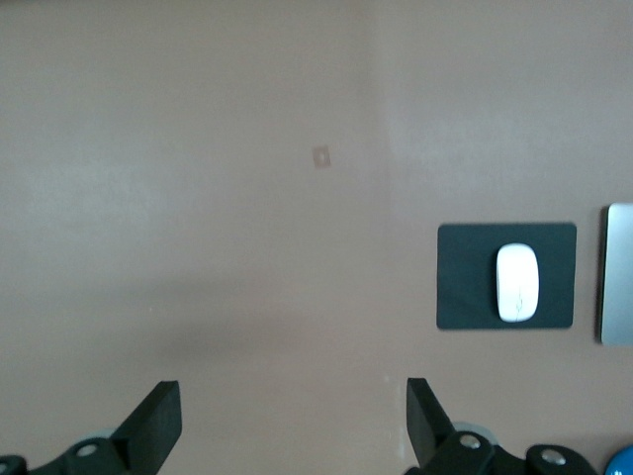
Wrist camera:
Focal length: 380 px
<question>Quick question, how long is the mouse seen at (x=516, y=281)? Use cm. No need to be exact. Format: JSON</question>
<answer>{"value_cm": 12}</answer>
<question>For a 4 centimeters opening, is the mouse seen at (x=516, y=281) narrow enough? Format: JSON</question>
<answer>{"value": false}</answer>
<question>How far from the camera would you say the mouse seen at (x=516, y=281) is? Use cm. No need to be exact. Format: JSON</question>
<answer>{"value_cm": 56}</answer>
